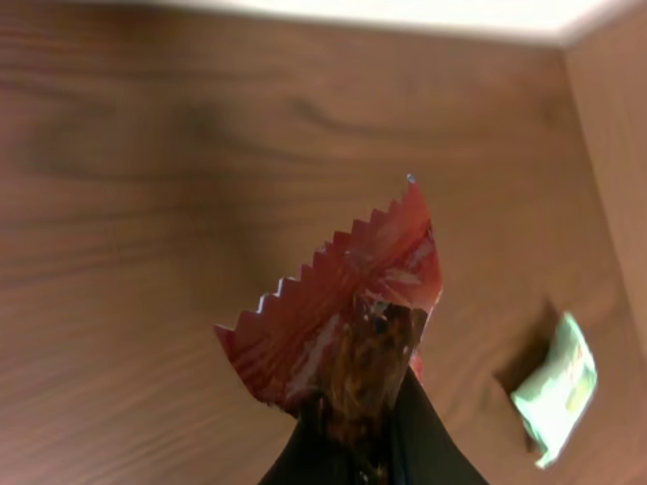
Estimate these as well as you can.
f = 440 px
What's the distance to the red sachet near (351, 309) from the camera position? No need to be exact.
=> Roughly 8 centimeters.
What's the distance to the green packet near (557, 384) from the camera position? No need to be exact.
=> Roughly 39 centimeters.
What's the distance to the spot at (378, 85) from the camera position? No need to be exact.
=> Roughly 38 centimeters.
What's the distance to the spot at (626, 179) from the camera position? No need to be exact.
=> Roughly 49 centimeters.
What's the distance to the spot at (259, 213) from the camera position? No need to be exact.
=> Roughly 31 centimeters.
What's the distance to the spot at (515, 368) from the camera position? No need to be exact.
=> Roughly 40 centimeters.
